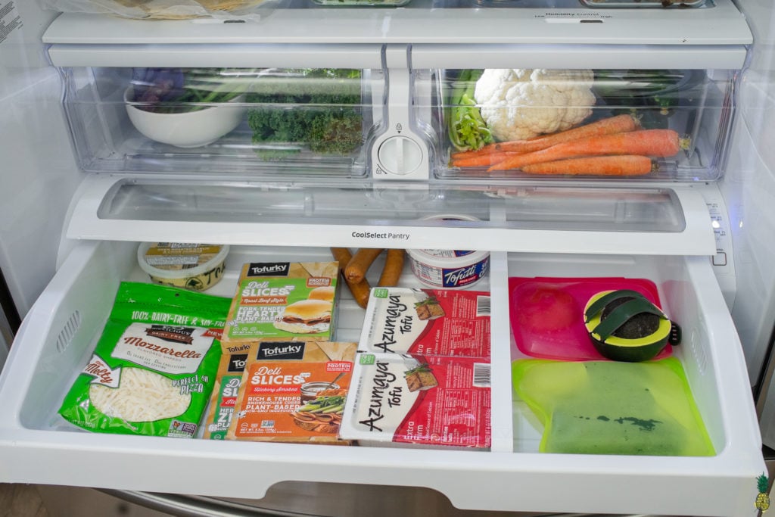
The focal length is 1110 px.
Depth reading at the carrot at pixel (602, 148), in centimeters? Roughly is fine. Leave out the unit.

119

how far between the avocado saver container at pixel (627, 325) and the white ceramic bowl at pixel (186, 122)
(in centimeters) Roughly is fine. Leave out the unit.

52

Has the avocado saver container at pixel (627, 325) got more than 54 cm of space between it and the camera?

Yes.

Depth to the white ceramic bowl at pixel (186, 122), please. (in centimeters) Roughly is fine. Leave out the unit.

122

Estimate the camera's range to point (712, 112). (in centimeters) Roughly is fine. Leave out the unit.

117

